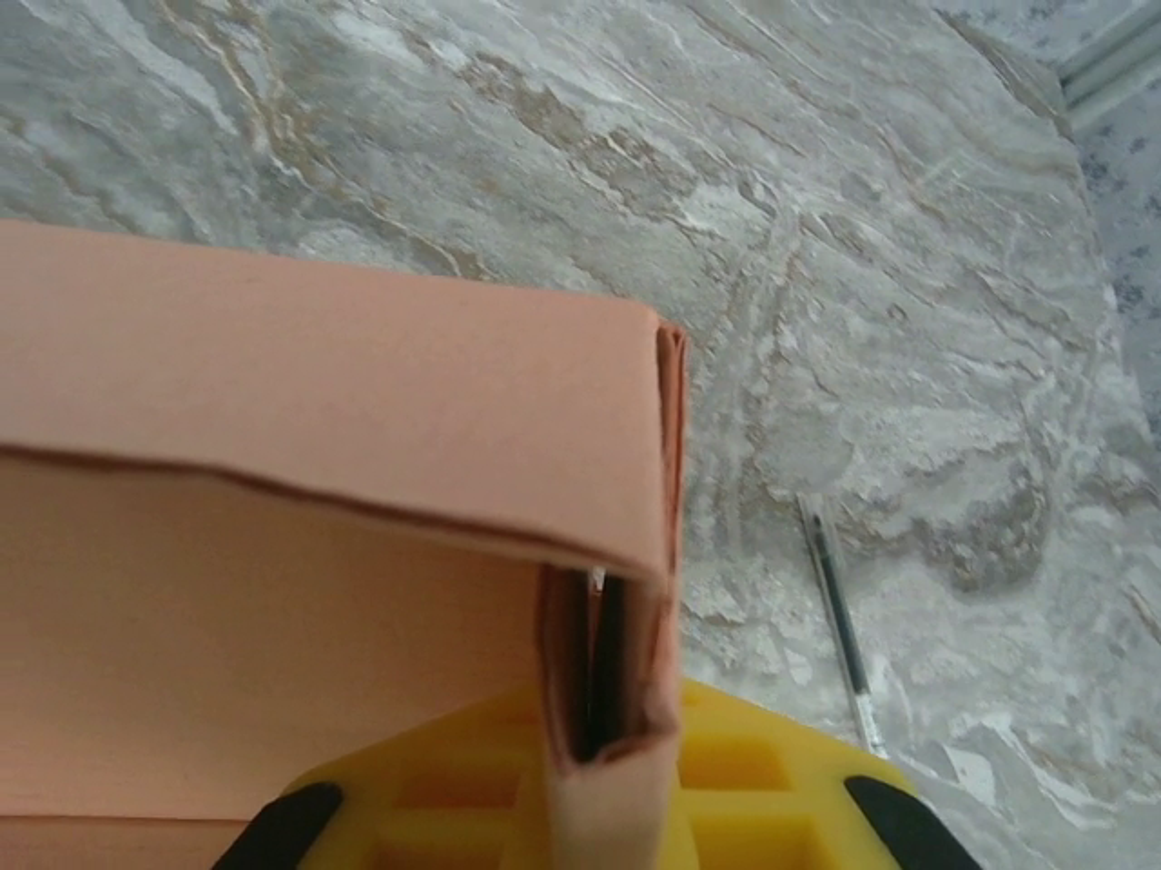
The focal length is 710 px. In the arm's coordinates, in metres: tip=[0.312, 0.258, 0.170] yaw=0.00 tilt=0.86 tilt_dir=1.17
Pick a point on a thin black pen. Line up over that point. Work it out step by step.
Thin black pen: pixel (839, 624)
Spot straight below the gripper: (393, 691)
Error right in the image ≈ 0.194 m
Error up in the image ≈ 0.023 m
Image right, in the arm's axes = (cos(yaw), sin(yaw)) = (cos(0.00), sin(0.00)) = (1.000, 0.000)
Image up, in the arm's axes = (-sin(yaw), cos(yaw)) = (0.000, 1.000)
Move = error right · image right + error up · image up = 0.194 · (1.000, 0.000) + 0.023 · (0.000, 1.000) = (0.194, 0.023) m
New position = tip + move = (0.312, 0.258) + (0.194, 0.023) = (0.506, 0.281) m
Distance to move = √(0.194² + 0.023²) = 0.195 m
Already lined up (within 0.02 m)? 0.195 ≥ 0.02, so no
